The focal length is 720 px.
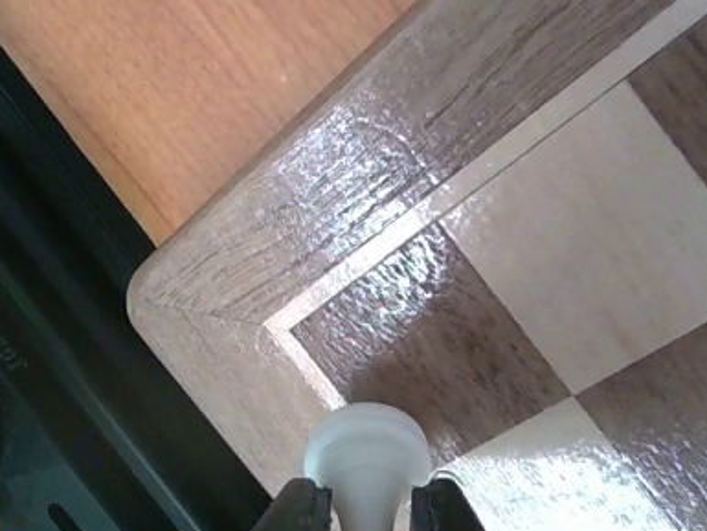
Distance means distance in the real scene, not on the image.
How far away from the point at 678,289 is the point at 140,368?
0.129m

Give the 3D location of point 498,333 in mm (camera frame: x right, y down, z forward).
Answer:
(20, 9, 99)

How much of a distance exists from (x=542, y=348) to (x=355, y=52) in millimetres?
57

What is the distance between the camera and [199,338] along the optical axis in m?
0.118

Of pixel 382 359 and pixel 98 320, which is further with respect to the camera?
pixel 98 320

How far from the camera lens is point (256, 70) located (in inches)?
4.96

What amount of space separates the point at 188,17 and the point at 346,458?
8.1cm

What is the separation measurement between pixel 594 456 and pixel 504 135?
4.7cm

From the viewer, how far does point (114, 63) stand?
0.135 metres

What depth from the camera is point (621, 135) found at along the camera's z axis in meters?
0.085

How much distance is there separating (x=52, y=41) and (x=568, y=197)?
104mm

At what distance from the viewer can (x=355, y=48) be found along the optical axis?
0.390 ft

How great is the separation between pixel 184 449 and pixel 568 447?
105 millimetres

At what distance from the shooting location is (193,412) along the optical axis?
0.175 metres

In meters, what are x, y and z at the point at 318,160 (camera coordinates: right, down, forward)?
(-0.005, -0.015, 0.100)

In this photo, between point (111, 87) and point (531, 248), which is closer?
point (531, 248)

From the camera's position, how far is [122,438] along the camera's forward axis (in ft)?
0.561

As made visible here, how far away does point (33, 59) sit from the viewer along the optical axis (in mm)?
141

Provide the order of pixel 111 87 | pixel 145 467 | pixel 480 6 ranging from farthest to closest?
pixel 145 467 > pixel 111 87 > pixel 480 6

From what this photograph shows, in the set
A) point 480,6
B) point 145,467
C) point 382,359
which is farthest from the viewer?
point 145,467

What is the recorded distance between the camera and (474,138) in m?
0.092

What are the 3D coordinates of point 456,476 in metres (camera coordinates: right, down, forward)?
(0.016, 0.032, 0.109)
